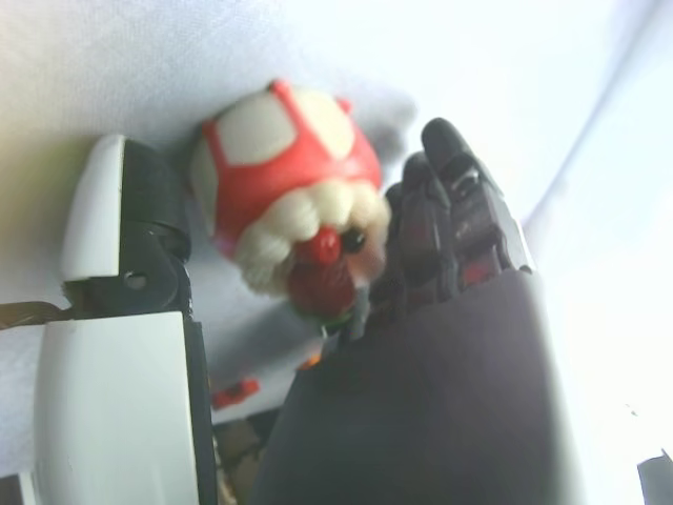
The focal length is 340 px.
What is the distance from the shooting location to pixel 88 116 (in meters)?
0.100

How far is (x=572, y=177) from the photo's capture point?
34.4cm

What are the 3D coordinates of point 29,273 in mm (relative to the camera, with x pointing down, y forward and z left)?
(2, 131, 128)

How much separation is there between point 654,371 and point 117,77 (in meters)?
0.597

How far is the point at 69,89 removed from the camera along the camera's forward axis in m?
0.093

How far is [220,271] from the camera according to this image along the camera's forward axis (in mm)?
193

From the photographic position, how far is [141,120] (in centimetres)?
10.9

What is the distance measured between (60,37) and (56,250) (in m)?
0.080

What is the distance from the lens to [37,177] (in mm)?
106

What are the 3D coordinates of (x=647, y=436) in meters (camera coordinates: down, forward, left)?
(0.226, 0.458, -0.388)

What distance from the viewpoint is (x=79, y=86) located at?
0.093 m

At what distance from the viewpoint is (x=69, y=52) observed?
0.086m

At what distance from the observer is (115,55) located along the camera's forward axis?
0.301ft

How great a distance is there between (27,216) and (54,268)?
1.19 inches

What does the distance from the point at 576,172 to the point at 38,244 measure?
1.318 ft

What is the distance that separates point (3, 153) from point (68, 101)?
2.5 centimetres

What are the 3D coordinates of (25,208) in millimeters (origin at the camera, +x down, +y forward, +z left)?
(-20, 112, 110)
